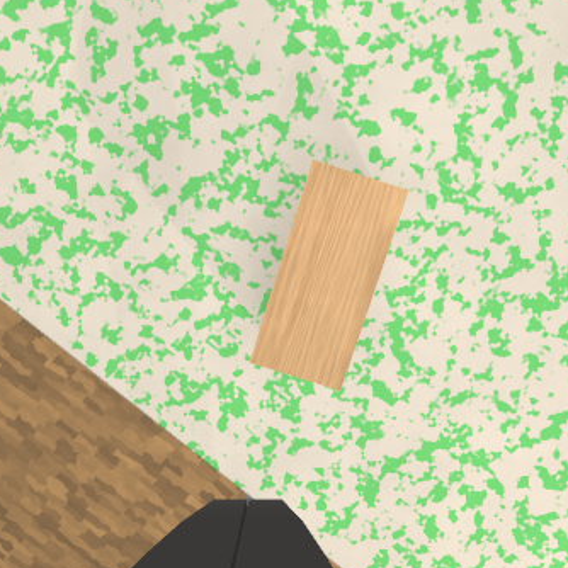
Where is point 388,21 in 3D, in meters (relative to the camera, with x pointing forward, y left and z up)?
(0.332, -0.068, 0.169)

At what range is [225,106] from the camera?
34.0cm

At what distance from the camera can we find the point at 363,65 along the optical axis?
0.335 meters

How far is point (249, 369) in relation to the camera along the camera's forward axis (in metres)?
0.358

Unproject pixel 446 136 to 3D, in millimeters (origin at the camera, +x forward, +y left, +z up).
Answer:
(337, -108, 97)

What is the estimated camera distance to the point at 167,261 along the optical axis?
13.85 inches

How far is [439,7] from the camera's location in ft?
1.082

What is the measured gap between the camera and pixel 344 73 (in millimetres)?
336

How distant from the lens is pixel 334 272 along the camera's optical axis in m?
0.266

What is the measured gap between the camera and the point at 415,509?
364 millimetres
